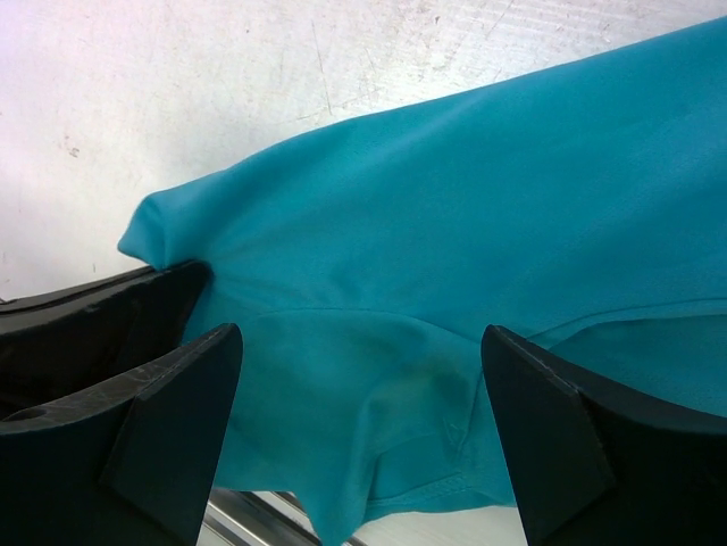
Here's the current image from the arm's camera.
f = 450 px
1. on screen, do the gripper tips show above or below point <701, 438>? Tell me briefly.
The gripper tips appear above point <701, 438> in the camera image.
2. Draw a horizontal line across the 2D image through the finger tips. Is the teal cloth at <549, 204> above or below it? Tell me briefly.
The teal cloth at <549, 204> appears above the finger tips in the 2D image.
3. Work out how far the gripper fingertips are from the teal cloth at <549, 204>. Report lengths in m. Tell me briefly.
approx 0.10 m
